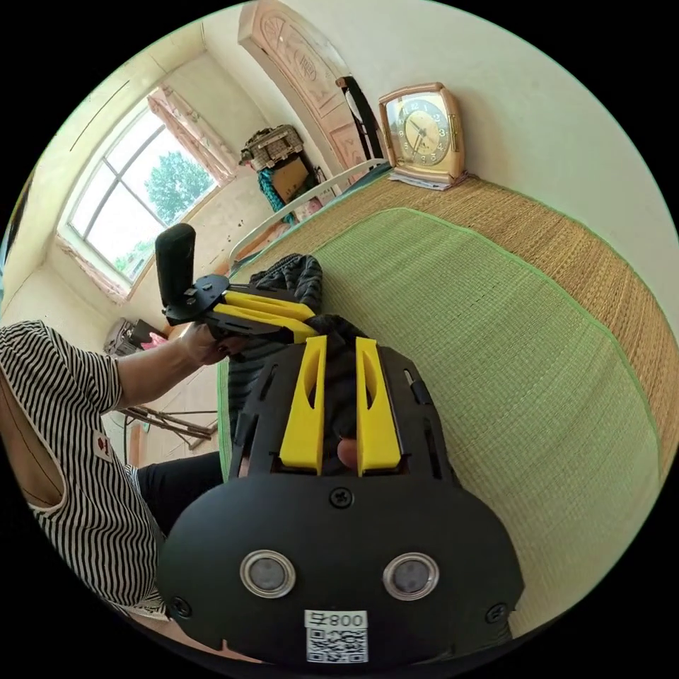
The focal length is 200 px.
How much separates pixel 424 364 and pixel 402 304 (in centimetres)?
9.2

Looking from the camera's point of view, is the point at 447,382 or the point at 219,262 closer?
the point at 447,382

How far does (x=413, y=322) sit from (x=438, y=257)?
0.413 feet

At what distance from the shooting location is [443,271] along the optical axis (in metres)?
0.254

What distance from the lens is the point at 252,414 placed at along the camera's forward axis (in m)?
0.071

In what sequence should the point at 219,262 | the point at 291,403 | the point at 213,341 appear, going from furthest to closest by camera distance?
the point at 219,262, the point at 213,341, the point at 291,403

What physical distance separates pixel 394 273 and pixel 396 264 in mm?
21

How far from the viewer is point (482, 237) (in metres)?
0.248

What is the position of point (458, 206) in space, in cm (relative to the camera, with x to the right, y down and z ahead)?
(23.8, -28.5, 30.7)

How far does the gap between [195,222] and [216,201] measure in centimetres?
31.2

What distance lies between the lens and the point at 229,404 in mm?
267

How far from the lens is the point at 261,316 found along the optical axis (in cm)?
16.7

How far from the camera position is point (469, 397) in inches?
6.76

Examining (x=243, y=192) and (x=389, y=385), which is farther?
(x=243, y=192)

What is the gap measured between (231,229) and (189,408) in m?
1.785

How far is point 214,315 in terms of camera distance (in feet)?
0.524

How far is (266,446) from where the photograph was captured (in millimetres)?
61

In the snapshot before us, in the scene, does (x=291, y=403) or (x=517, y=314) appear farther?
(x=517, y=314)

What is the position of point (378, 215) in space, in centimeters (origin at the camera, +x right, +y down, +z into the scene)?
(8.4, -30.2, 40.1)

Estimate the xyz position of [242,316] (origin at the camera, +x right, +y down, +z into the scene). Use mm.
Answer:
(-89, -26, 163)

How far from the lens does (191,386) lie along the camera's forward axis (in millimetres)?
1189

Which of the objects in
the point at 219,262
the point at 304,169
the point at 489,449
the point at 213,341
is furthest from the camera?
the point at 219,262

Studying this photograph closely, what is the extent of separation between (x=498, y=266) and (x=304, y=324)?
273mm
